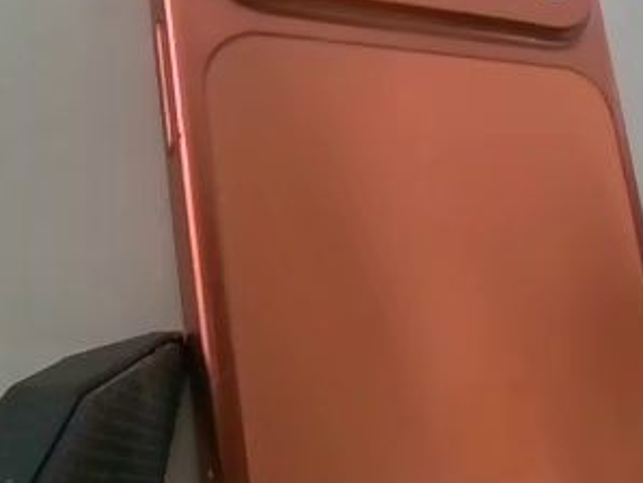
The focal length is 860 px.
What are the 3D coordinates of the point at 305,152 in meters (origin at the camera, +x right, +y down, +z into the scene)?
(-0.002, -0.011, 0.106)

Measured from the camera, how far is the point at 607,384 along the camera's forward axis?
119 mm

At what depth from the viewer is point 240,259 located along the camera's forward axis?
0.10m

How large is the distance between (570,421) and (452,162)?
40mm

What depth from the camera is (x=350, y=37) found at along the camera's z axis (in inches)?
4.46

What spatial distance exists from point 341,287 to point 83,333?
0.03 m

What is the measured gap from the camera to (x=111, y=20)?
0.370ft

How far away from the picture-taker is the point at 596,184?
0.420 ft

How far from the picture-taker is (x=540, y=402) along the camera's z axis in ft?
0.37

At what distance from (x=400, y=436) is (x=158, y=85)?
2.15 inches

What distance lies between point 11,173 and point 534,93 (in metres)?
0.07

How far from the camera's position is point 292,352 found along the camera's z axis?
97mm

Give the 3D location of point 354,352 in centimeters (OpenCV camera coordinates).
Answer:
(0.4, 1.3, 10.0)

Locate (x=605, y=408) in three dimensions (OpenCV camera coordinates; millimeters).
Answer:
(41, 24, 118)

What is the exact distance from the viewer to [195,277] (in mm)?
98

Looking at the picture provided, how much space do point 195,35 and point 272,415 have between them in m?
0.04

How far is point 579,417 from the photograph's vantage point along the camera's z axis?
4.57 inches
